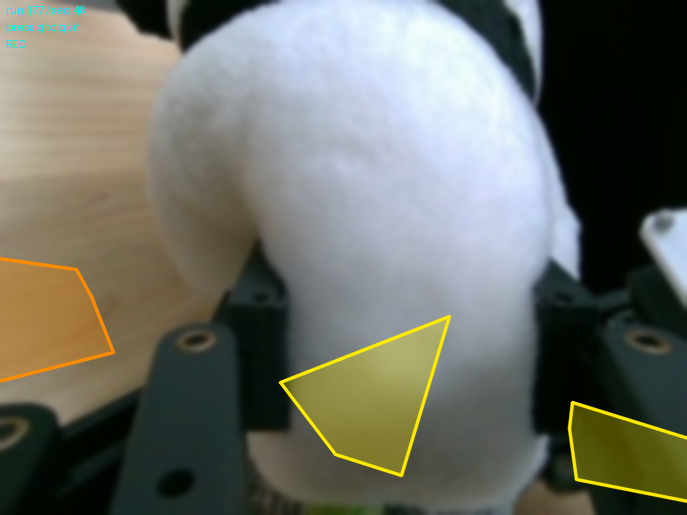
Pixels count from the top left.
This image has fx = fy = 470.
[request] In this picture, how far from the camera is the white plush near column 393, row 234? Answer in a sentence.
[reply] From the viewpoint of this photo, the white plush near column 393, row 234 is 7.9 centimeters away.
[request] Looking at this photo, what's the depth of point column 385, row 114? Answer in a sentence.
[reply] From where the picture was taken, point column 385, row 114 is about 7.9 centimeters away.
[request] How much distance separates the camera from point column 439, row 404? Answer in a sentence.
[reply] Measured from the camera, point column 439, row 404 is 8.0 centimeters away.
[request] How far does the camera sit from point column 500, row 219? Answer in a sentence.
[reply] The depth of point column 500, row 219 is 8.0 centimeters.
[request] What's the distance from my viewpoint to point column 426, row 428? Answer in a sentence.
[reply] Along the camera's viewing axis, point column 426, row 428 is 8.1 centimeters out.
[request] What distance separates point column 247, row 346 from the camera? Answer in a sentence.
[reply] Relative to the camera, point column 247, row 346 sits at a depth of 7.9 centimeters.
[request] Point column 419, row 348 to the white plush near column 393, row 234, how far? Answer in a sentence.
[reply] The straight-line distance between point column 419, row 348 and the white plush near column 393, row 234 is 2.0 centimeters.
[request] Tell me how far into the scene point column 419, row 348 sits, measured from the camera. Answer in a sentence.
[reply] From where the picture was taken, point column 419, row 348 is about 8.0 centimeters away.
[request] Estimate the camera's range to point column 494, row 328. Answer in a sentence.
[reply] The distance from the camera to point column 494, row 328 is 7.9 centimeters.
